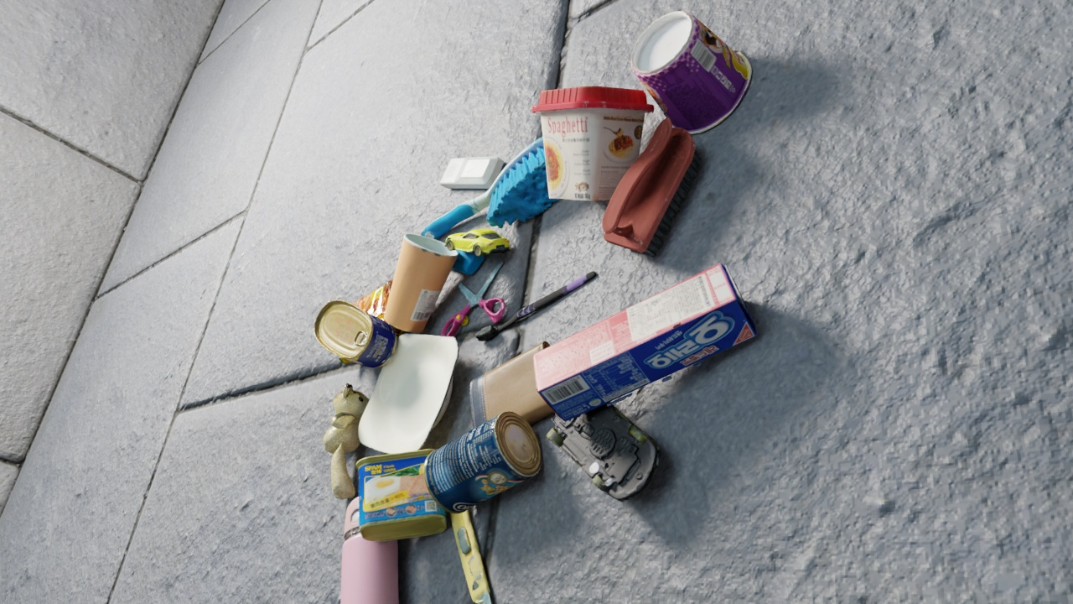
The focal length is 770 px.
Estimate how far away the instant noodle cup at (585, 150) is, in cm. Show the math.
Opposite edges: (532, 109), (653, 109)
Physical size ~ 14.1 cm
Apparent size = 653 - 532 = 121 px
Depth = focal length * physical size / apparent size = 770 * 14.1 / 121 = 89.7 cm
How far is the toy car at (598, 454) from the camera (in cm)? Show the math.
Opposite edges: (554, 416), (640, 491)
Physical size ~ 11.1 cm
Apparent size = sqrt((640 - 554)**2 + (491 - 416)**2) = 114 px
Depth = focal length * physical size / apparent size = 770 * 11.1 / 114 = 75.0 cm
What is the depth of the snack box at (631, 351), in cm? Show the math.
Opposite edges: (537, 391), (741, 297)
Physical size ~ 21.1 cm
Apparent size = sqrt((741 - 537)**2 + (391 - 297)**2) = 225 px
Depth = focal length * physical size / apparent size = 770 * 21.1 / 225 = 72.2 cm
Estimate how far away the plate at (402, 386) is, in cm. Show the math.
Opposite edges: (435, 335), (385, 453)
Physical size ~ 16.8 cm
Apparent size = sqrt((435 - 385)**2 + (453 - 335)**2) = 128 px
Depth = focal length * physical size / apparent size = 770 * 16.8 / 128 = 101.1 cm
